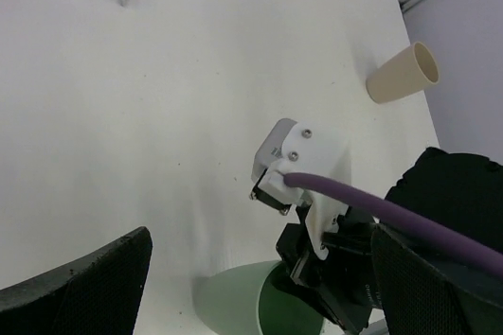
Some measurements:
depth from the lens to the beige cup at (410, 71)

60.2 cm.

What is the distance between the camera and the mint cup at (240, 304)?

28.7 cm.

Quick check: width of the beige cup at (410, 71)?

6.8 cm.

